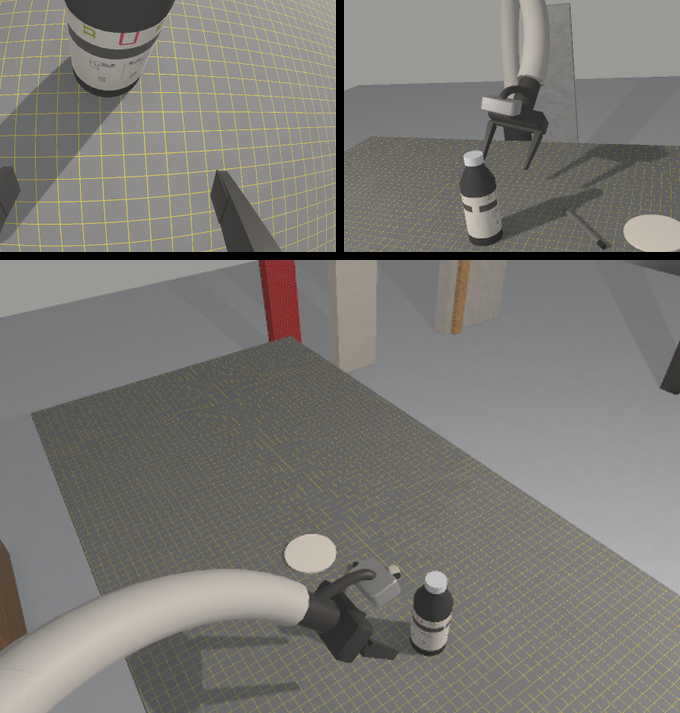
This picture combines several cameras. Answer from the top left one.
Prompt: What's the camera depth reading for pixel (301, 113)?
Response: 9.5 inches.

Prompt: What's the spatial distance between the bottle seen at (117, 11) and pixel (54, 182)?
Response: 5.0 inches.

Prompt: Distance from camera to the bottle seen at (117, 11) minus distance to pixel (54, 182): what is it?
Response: -2.8 inches.

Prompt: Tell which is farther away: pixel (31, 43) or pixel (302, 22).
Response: Pixel (302, 22).

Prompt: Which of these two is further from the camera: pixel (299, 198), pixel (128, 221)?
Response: Pixel (299, 198).

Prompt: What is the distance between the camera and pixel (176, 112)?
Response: 7.9 inches.

